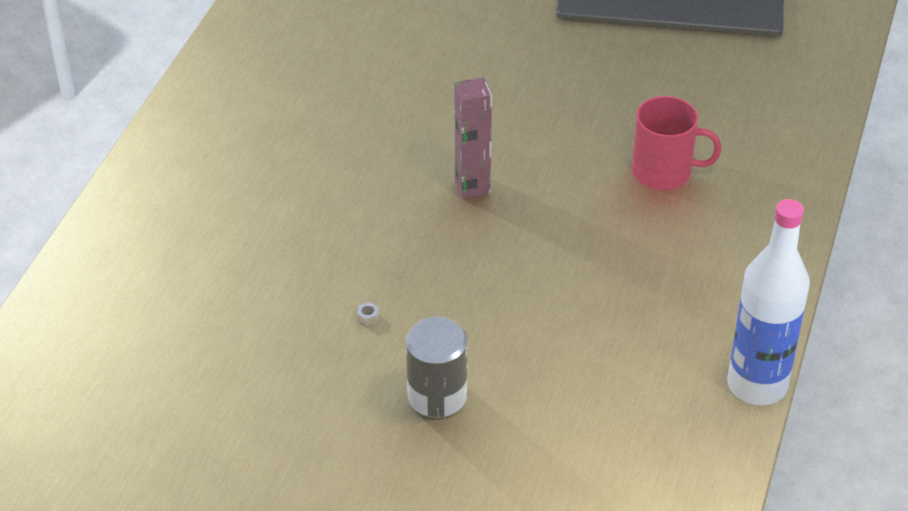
What depth does the camera see the spot at pixel (747, 319) at in feet?
6.9 feet
Distance from camera: which is greater, the mug located at (667, 143) or the bottle located at (770, 314)?
The mug
Pick the farther one: the spot at pixel (626, 8) or the nut located at (367, 309).
The spot at pixel (626, 8)
